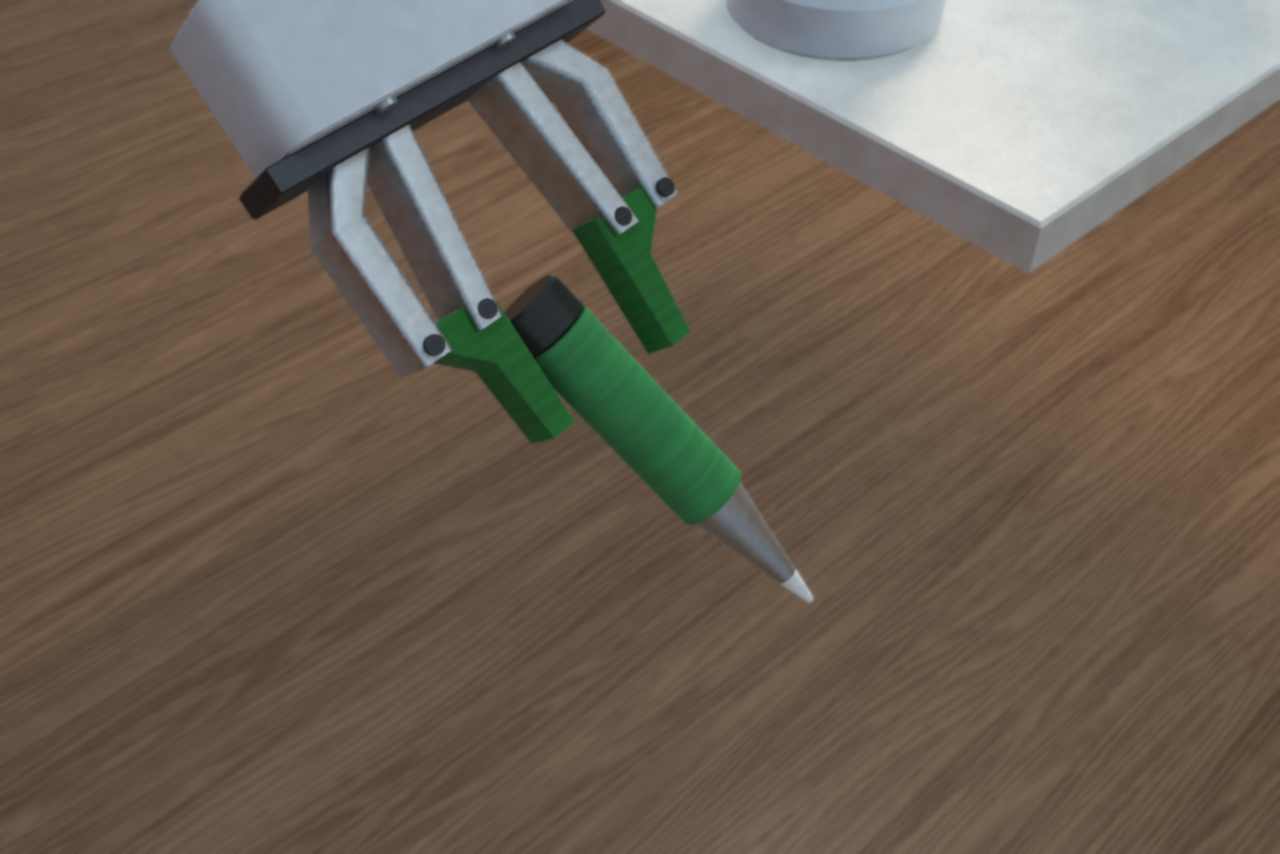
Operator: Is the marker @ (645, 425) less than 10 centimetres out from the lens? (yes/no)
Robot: no
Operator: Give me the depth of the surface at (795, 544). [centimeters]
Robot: 147.8 centimetres
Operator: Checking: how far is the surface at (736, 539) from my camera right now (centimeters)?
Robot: 31.1 centimetres
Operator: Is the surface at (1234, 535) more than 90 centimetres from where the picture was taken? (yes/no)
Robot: yes
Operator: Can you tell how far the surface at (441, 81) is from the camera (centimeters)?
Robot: 27.7 centimetres
